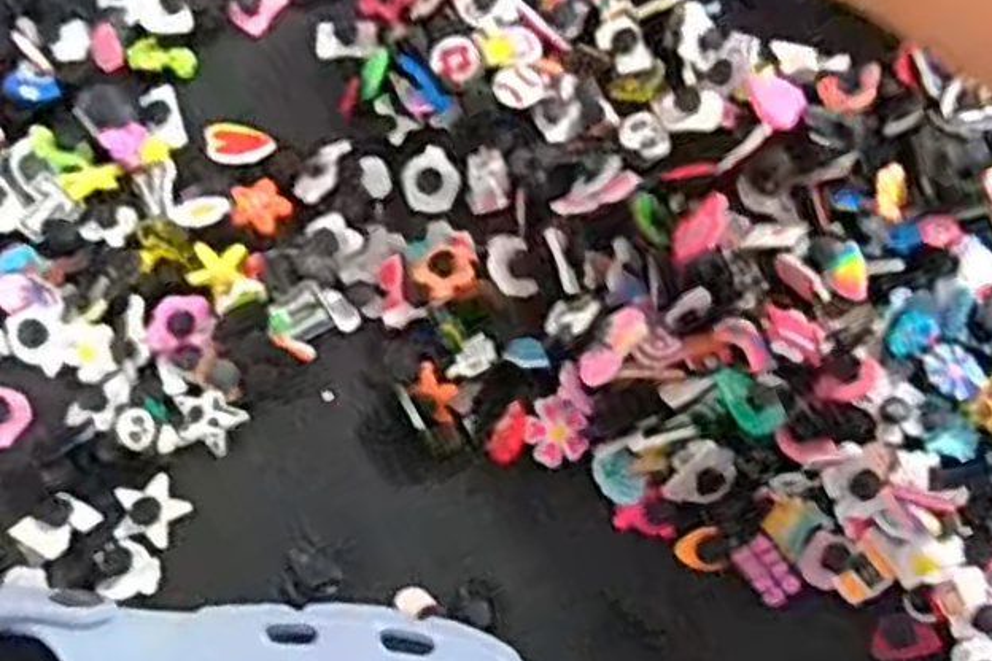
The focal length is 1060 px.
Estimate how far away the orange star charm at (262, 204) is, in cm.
44.3
